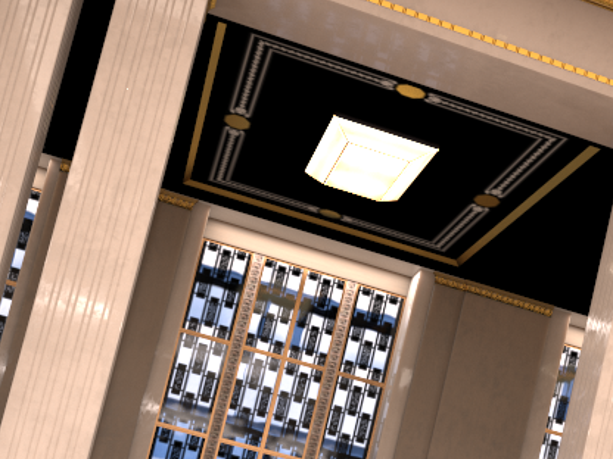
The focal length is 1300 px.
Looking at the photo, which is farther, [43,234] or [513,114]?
[43,234]

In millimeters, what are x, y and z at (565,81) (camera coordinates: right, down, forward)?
(2269, -1286, 11689)

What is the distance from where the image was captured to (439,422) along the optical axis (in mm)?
17776

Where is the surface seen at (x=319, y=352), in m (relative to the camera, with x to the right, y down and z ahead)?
(0.16, 1.71, 18.44)

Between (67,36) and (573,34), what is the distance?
4321 millimetres

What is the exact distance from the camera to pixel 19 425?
34.1 feet

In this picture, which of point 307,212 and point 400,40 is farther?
point 307,212

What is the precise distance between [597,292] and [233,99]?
4724 mm

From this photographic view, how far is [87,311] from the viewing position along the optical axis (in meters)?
10.7

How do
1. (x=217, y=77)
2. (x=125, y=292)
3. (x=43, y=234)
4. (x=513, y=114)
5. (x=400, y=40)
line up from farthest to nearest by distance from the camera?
(x=43, y=234)
(x=217, y=77)
(x=513, y=114)
(x=400, y=40)
(x=125, y=292)

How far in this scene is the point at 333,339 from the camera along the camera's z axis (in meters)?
18.5

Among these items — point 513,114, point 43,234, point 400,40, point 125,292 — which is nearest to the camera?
point 125,292

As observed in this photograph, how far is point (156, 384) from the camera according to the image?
685 inches

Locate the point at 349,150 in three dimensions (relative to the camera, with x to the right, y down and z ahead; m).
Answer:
(0.48, -0.84, 14.60)

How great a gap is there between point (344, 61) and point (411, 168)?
2495mm

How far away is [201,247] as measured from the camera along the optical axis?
18.5 meters

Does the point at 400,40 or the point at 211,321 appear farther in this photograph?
the point at 211,321

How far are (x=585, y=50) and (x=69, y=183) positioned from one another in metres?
4.59

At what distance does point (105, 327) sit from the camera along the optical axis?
1069 centimetres

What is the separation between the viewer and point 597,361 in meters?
11.5

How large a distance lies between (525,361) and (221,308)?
4.31m

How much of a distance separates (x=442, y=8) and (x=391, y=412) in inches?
296

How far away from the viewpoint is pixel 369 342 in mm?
18584
